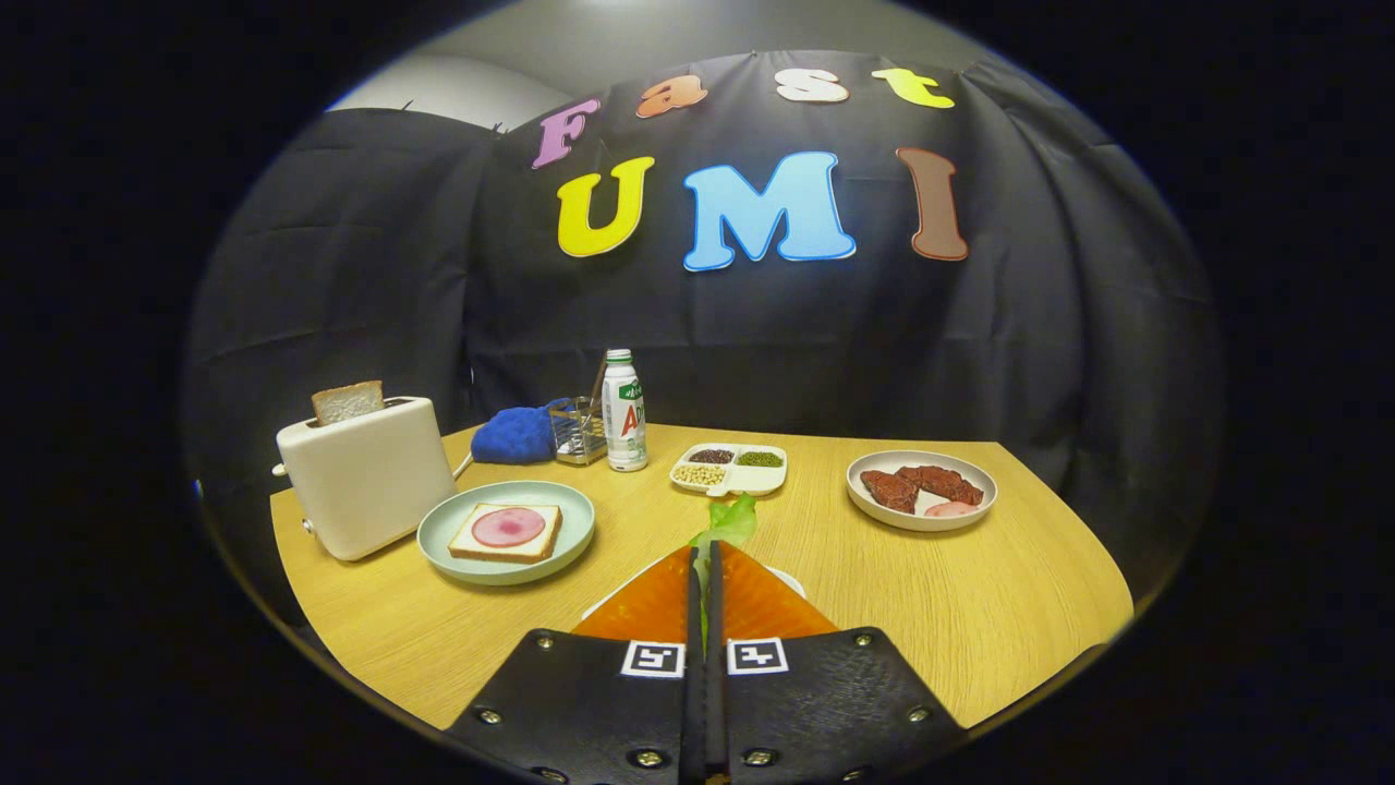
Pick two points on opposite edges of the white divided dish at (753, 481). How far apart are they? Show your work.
Actual size ≈ 16.8 cm
Edges: (670, 469), (787, 469)
Size in pixels = 787 − 670 = 117 px
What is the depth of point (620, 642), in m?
0.065
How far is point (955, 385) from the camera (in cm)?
58.8
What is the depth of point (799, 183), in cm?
57.1
